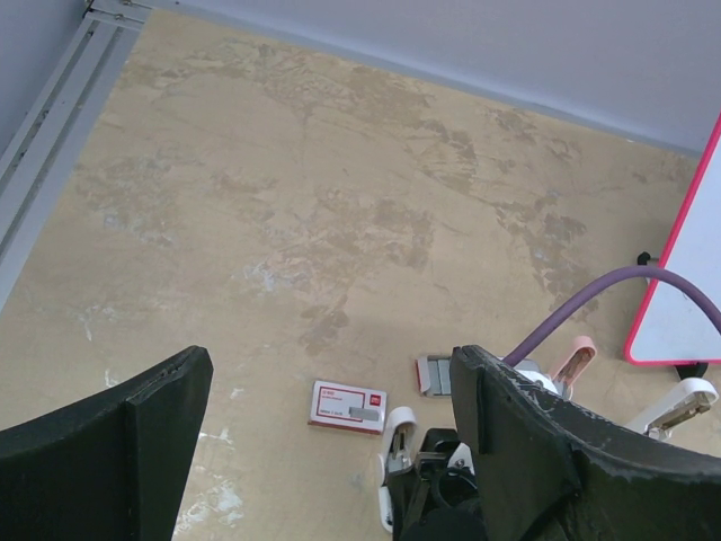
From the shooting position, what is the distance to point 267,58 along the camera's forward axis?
0.63 metres

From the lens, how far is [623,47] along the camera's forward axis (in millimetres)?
635

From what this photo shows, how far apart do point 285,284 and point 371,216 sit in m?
0.13

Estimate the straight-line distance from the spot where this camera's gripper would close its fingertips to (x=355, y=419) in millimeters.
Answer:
309

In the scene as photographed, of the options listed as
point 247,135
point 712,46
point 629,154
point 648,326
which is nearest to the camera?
point 648,326

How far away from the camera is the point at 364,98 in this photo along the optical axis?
635mm

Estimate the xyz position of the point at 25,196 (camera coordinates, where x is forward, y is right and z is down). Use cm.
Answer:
(48.6, -33.9, -7.5)

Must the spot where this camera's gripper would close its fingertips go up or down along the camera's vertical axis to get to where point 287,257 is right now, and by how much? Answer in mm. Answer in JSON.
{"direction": "up", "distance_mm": 40}

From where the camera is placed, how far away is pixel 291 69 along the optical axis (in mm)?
629

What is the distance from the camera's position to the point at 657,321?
492mm

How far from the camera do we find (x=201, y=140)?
0.55 m

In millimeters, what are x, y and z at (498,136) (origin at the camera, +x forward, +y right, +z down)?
(660, 188, -182)

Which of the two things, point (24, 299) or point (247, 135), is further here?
point (247, 135)

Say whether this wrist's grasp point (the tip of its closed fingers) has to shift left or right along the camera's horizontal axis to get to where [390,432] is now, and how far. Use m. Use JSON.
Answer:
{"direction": "right", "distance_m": 0.032}

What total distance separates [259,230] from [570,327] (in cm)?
36.6

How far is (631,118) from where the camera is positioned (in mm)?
722

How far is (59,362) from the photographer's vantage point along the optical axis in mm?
417

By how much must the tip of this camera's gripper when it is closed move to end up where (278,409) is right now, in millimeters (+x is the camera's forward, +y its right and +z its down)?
(294, -67, 101)

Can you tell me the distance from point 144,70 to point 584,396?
624mm

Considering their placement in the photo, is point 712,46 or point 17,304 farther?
point 712,46

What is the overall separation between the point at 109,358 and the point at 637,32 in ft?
2.35

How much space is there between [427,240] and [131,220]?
31.7 centimetres

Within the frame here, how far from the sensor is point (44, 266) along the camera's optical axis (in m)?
0.45

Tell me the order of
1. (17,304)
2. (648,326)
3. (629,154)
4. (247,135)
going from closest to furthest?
(17,304), (648,326), (247,135), (629,154)

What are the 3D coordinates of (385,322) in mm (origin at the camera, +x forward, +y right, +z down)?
(502, 26, 54)

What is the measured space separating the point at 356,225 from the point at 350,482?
0.27 meters
